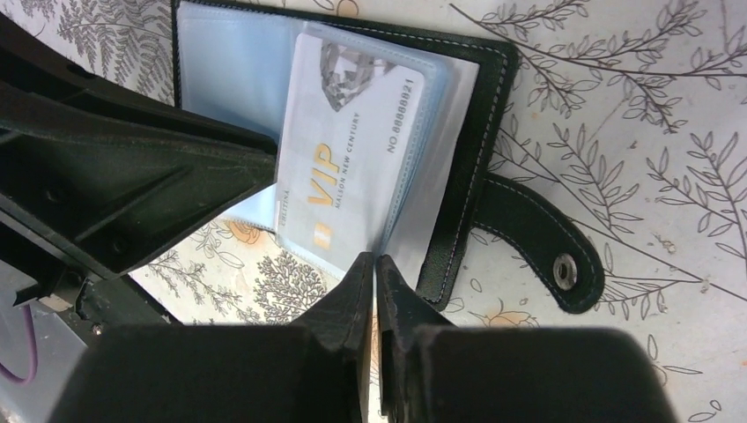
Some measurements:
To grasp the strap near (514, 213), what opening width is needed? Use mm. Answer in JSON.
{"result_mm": 20}
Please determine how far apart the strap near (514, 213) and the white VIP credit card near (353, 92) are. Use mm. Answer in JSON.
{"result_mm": 71}
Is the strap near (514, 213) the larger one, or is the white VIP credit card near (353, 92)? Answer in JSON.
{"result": "white VIP credit card"}
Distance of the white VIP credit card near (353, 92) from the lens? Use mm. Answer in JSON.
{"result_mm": 134}
